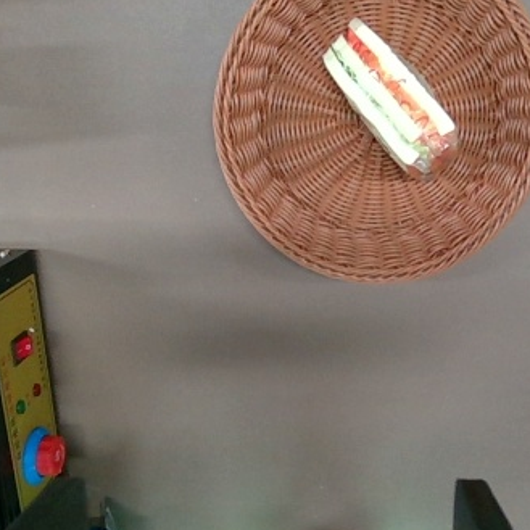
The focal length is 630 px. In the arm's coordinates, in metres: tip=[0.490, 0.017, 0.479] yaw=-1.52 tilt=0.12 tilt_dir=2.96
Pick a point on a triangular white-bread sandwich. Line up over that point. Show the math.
Triangular white-bread sandwich: pixel (389, 97)
Spot straight below the gripper: (319, 208)
Offset right in the picture: about 0.059 m
Offset up in the picture: about 0.102 m
Picture right, in the arm's axes = (cos(yaw), sin(yaw)) = (cos(-1.52), sin(-1.52)) = (0.051, -0.999)
Picture up, in the arm's axes = (-sin(yaw), cos(yaw)) = (0.999, 0.051)
Move = offset right * picture right + offset up * picture up = 0.059 * (0.051, -0.999) + 0.102 * (0.999, 0.051) = (0.105, -0.054) m
Target = tip + move = (0.490, 0.017) + (0.105, -0.054) = (0.595, -0.037) m
Distance to move = sqrt(0.105^2 + (-0.054)^2) = 0.118 m
Lined up before the move (within 0.02 m)? 0.118 >= 0.02, so no
